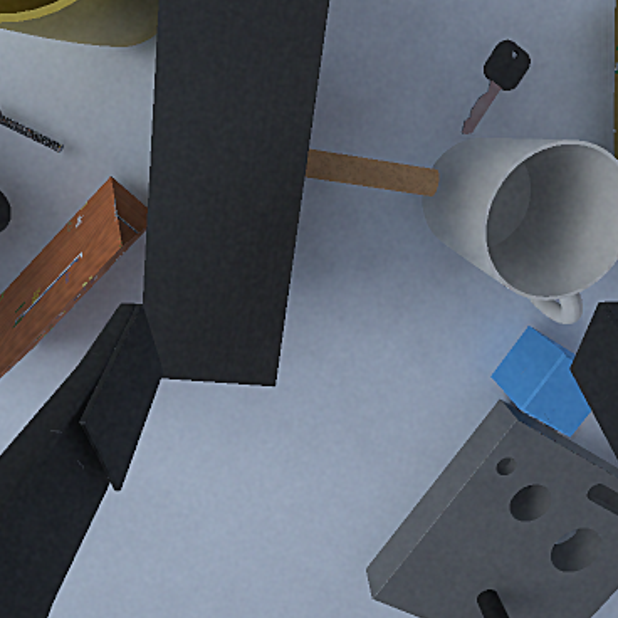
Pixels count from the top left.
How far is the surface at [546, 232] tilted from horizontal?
approximately 90 degrees
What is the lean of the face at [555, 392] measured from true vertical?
approximately 90 degrees
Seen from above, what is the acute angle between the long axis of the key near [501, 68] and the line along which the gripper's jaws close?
approximately 58 degrees
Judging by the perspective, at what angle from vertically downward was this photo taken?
approximately 21 degrees
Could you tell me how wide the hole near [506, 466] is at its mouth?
approximately 1.5 cm
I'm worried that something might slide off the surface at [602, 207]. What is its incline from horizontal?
approximately 90 degrees
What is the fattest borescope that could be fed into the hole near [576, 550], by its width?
approximately 4.2 cm
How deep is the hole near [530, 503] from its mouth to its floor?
approximately 2.4 cm
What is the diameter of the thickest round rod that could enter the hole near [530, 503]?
approximately 3.2 cm
